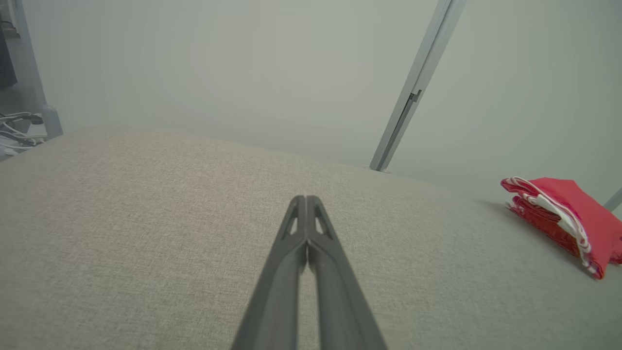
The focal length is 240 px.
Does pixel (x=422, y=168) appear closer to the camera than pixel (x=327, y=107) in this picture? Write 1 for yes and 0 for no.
0

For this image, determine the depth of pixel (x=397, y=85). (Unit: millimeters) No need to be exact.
approx. 658 mm

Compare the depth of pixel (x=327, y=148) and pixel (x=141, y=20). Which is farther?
pixel (x=327, y=148)

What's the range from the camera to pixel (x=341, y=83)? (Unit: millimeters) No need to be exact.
approx. 640 mm

